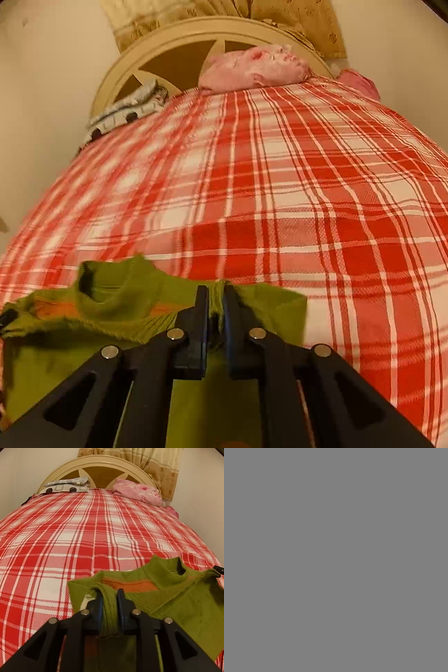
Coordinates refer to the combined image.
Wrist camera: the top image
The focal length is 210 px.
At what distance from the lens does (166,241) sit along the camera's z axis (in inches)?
10.19

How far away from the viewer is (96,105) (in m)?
1.25

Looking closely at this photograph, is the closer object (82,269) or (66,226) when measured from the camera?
(82,269)

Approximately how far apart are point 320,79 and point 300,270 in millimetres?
1087

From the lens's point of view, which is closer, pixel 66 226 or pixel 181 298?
pixel 181 298

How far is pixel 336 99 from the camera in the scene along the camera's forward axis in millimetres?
531

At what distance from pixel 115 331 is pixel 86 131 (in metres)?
1.90

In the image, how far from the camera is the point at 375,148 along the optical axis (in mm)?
301

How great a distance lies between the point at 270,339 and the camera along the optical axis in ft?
0.23

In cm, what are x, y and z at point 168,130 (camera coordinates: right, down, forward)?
(-17.8, -31.2, 63.7)

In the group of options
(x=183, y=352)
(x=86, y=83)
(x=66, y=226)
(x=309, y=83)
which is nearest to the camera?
(x=183, y=352)

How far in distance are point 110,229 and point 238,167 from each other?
0.807ft

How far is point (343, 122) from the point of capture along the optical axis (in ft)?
1.31

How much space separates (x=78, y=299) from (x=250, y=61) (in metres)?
1.10

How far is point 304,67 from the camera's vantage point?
28.75 inches

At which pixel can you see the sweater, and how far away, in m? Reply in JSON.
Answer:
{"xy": [113, 300], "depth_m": 0.192}

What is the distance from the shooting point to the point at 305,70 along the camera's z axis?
0.74 meters

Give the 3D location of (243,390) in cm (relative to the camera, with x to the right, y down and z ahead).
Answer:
(1.6, 11.6, 11.6)
